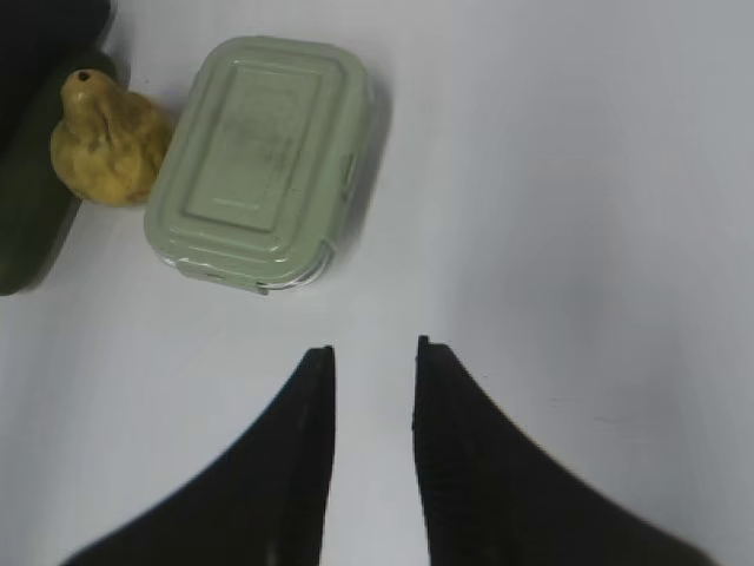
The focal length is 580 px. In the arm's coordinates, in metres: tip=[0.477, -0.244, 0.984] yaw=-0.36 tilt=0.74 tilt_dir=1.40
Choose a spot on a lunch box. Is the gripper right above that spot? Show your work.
Lunch box: pixel (260, 162)
Spot straight below the gripper: (432, 416)
Gap right in the picture ≈ -0.083 m
Gap up in the picture ≈ 0.131 m
Picture right, in the arm's axes = (cos(yaw), sin(yaw)) = (cos(-0.36), sin(-0.36)) = (0.936, -0.352)
Picture up, in the arm's axes = (-sin(yaw), cos(yaw)) = (0.352, 0.936)
Move = gap right * picture right + gap up * picture up = -0.083 * (0.936, -0.352) + 0.131 * (0.352, 0.936) = (-0.032, 0.152) m
Goal = tip + move = (0.477, -0.244) + (-0.032, 0.152) = (0.445, -0.092) m
Length of the move = sqrt((-0.032)^2 + 0.152^2) = 0.155 m
Lined up (within 0.02 m)? 0.155 >= 0.02, so no
